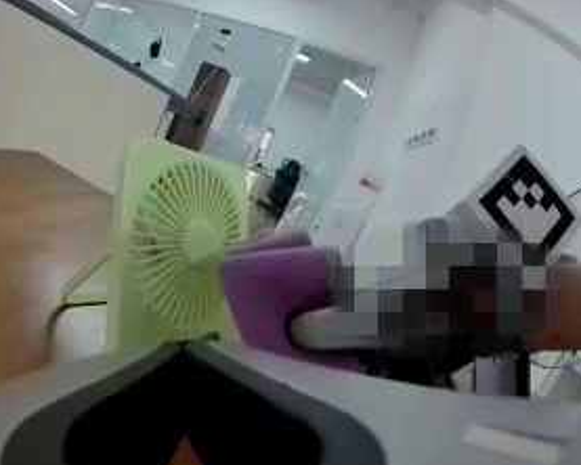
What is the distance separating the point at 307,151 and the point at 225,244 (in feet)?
12.71

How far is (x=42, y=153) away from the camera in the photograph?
0.52m

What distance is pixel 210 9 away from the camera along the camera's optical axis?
3.13 m

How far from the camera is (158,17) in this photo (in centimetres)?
319.4

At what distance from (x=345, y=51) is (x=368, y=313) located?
370.5cm

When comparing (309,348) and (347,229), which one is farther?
(347,229)

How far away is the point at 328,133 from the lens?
3.72 m

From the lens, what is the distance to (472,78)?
167.1 cm

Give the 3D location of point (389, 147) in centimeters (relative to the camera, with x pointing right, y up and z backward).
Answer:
(92.6, 75.4, -293.8)

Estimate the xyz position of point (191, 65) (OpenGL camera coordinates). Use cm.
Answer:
(-109.3, 200.9, -333.5)

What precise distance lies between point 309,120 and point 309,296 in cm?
392.2

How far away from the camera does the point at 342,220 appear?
108.41 inches

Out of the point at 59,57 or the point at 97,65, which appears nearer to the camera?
the point at 59,57

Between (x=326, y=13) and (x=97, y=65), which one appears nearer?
(x=97, y=65)

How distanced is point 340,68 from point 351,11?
0.66m

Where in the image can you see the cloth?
[273, 285]

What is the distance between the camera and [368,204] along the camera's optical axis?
2704 millimetres

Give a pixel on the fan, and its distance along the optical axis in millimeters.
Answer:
[179,246], 196 millimeters

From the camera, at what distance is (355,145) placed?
11.281 feet
